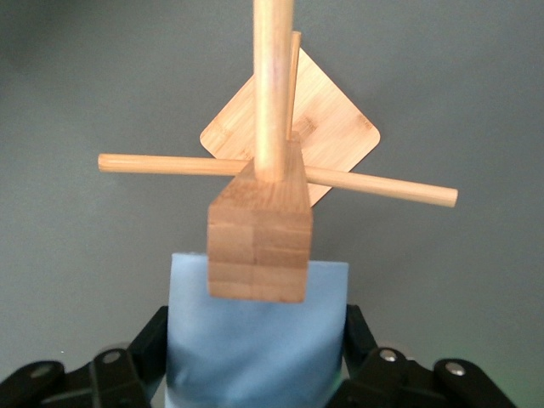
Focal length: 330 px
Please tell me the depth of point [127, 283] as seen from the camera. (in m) 0.475 m.
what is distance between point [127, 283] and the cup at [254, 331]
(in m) 0.419 m.
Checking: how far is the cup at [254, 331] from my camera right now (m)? 0.117 m.
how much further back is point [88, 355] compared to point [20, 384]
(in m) 0.418 m.
